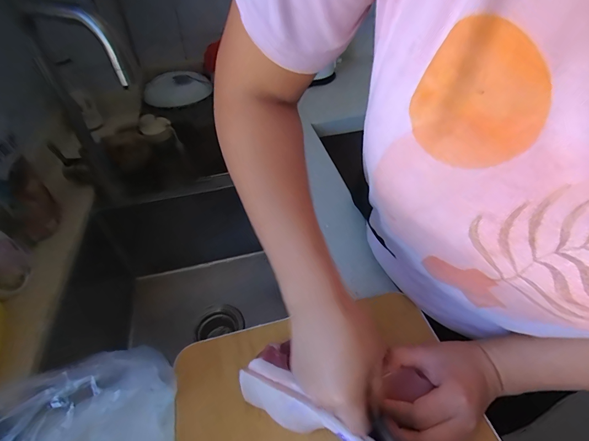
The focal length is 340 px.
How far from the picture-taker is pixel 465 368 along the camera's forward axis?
29.9 centimetres

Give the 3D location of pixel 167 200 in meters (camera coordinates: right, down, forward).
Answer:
(-0.238, -0.037, 0.629)

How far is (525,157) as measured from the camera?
0.520 feet

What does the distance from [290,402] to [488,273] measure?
0.205 metres

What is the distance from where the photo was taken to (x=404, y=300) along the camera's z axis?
418 millimetres

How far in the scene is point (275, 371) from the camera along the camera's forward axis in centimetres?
31.7

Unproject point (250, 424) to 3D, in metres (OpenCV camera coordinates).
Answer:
(-0.042, 0.198, 0.325)

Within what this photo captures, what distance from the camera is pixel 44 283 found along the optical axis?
50.4cm

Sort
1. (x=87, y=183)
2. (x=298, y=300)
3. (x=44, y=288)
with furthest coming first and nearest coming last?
(x=87, y=183) → (x=44, y=288) → (x=298, y=300)

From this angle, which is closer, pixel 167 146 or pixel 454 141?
pixel 454 141

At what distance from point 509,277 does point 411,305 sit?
243mm

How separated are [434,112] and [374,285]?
32.8 cm

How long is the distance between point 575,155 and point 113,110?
35.99 inches

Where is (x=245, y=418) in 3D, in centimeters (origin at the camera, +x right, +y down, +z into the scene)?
(-4.8, 19.4, 32.9)

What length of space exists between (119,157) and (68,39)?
212mm

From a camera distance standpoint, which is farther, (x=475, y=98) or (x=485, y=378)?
(x=485, y=378)

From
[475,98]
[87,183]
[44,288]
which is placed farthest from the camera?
[87,183]

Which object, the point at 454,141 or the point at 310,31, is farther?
the point at 310,31

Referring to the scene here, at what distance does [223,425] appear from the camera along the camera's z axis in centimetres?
32.3

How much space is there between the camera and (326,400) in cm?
25.4

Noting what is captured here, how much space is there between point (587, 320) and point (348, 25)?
217 mm

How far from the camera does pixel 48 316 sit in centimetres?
46.1

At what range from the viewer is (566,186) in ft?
0.514
